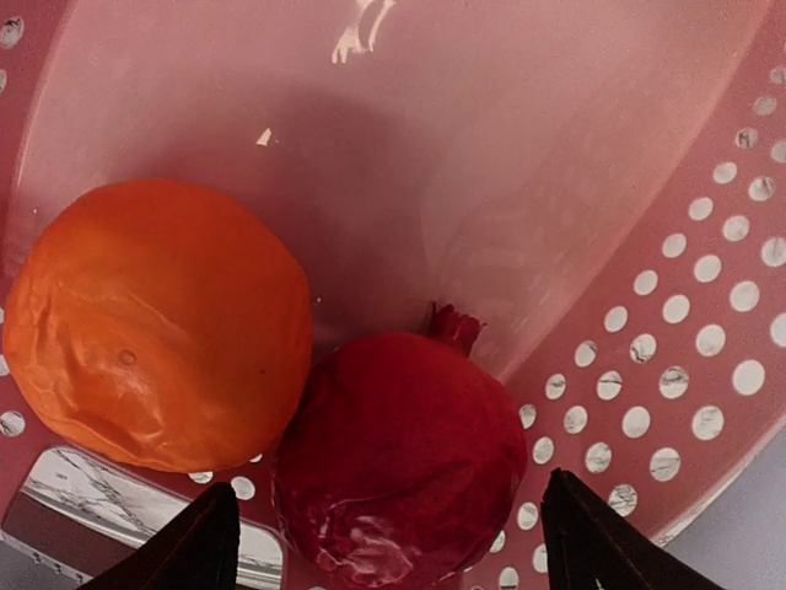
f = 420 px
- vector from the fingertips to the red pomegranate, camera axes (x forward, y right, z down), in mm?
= (-8, 2, -16)
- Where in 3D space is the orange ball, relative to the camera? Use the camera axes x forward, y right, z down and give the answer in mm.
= (66, -39, 5)
